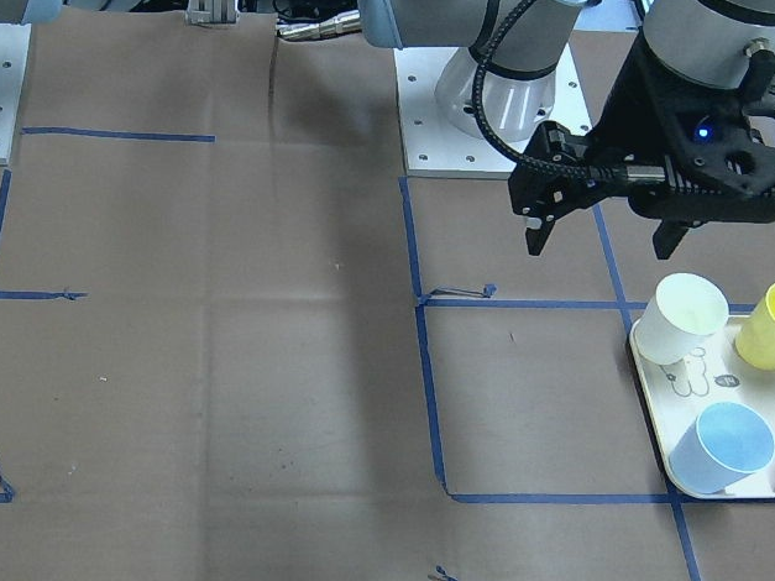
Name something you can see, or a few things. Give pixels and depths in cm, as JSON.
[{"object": "white plastic cup", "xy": [682, 310], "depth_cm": 94.3}]
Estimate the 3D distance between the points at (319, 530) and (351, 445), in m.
0.100
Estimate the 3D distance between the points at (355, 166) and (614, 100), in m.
0.595
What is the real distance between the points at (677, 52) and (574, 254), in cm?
60.5
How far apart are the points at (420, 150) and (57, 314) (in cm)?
49.4
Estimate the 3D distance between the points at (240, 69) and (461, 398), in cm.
54.3
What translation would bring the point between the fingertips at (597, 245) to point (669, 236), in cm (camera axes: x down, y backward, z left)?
-0.4, 1.5, -4.4
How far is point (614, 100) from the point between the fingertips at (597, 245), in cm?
13.3
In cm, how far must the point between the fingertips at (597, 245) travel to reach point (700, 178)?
18.0
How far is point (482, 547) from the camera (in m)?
0.840
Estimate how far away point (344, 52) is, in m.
1.147
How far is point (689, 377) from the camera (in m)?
0.948
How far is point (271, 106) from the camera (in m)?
1.122
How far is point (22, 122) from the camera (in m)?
1.090
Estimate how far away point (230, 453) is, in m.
0.877
